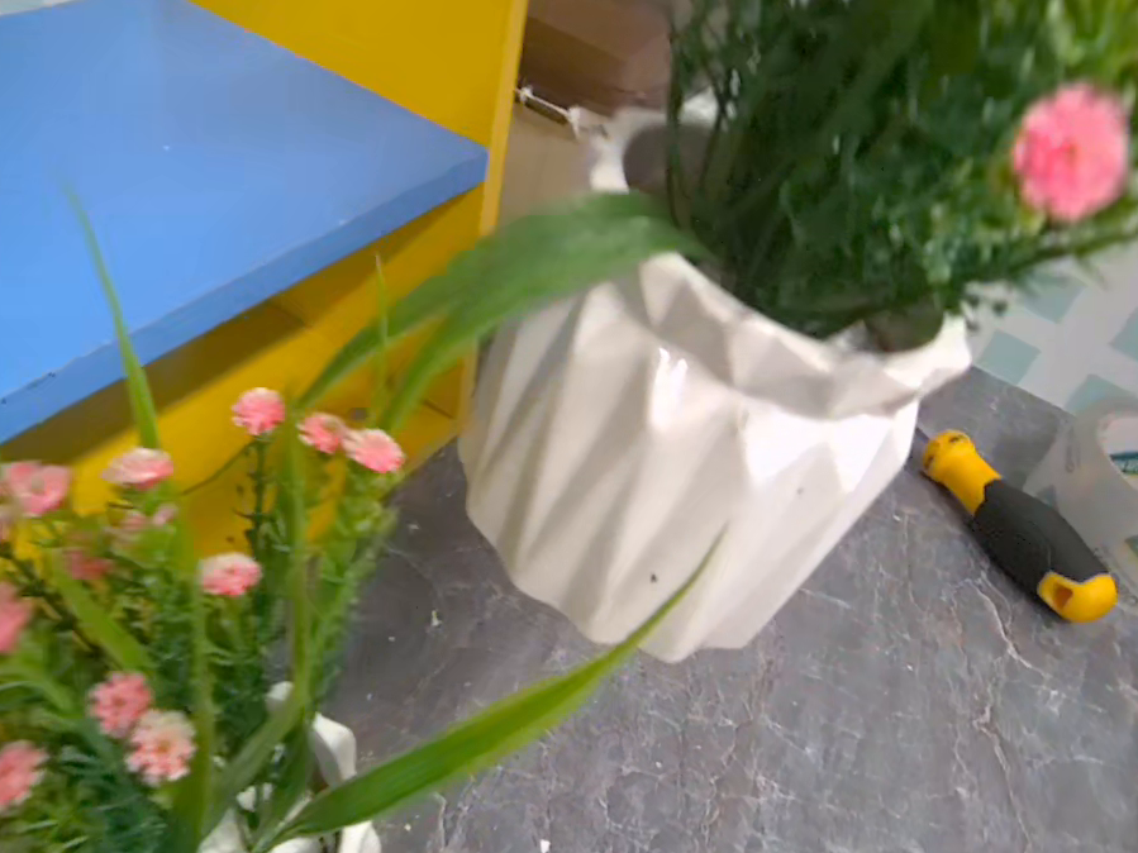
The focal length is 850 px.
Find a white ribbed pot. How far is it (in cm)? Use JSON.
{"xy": [669, 423], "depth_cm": 16.4}
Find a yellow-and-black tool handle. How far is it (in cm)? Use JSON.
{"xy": [1039, 549], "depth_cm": 39.4}
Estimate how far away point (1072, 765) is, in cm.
34.3
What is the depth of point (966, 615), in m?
0.388
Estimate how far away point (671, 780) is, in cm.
31.2
